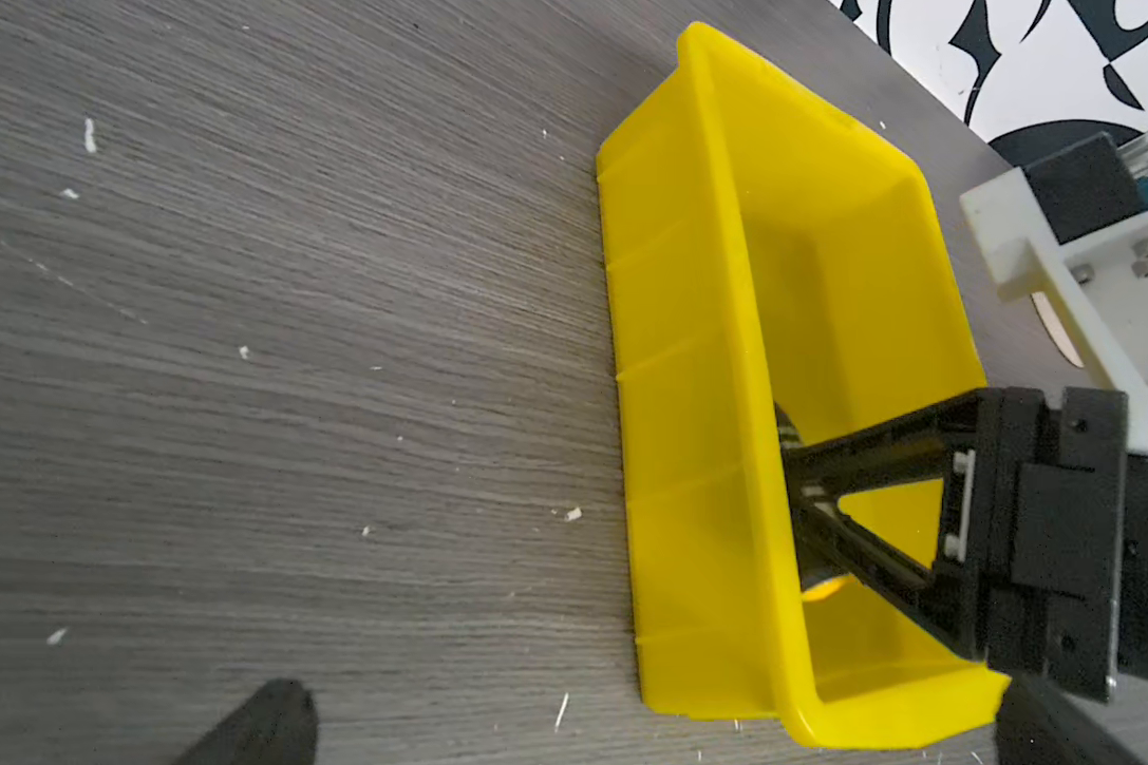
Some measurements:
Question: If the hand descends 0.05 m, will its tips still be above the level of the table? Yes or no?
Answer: Yes

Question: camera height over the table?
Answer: Approximately 0.205 m

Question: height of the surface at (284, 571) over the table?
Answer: Approximately 0.000 m

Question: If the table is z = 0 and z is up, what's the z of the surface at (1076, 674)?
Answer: Approximately 0.139 m

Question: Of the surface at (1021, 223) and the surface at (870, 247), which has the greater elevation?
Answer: The surface at (1021, 223)

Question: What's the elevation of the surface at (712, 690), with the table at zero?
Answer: Approximately 0.037 m

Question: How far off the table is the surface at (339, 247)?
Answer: Approximately 0.000 m

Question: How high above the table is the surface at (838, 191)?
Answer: Approximately 0.053 m

